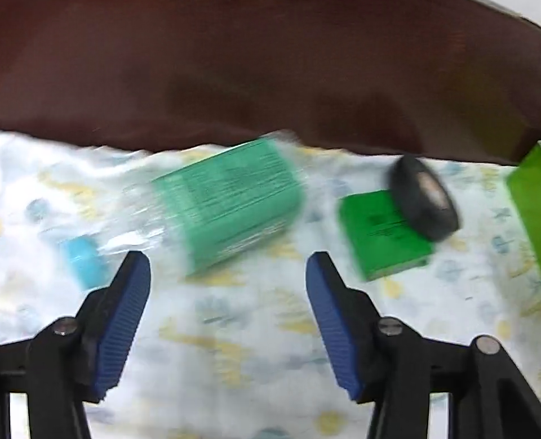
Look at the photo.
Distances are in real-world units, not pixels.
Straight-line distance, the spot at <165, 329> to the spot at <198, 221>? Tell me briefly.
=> Roughly 74 mm in a straight line.
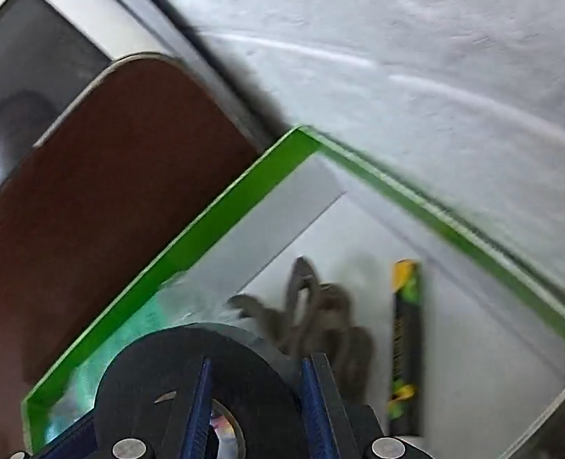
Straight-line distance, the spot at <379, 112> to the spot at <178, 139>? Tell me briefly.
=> Roughly 131 mm in a straight line.
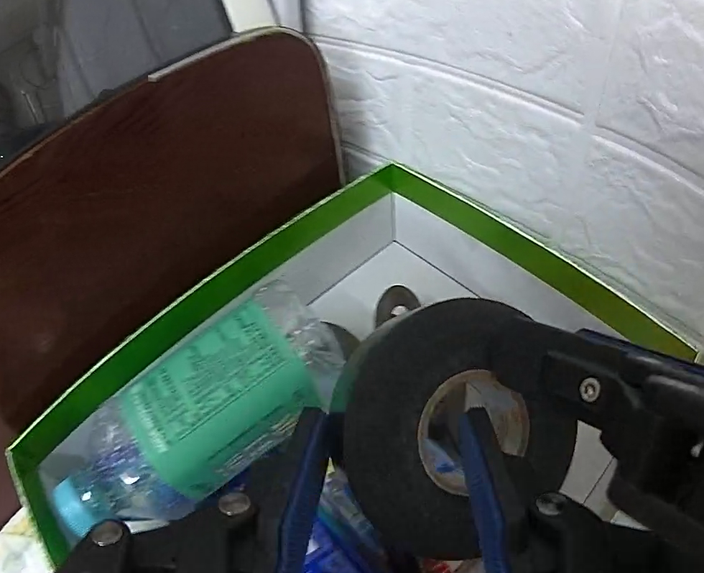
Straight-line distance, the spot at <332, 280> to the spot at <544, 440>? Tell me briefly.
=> Roughly 198 mm in a straight line.
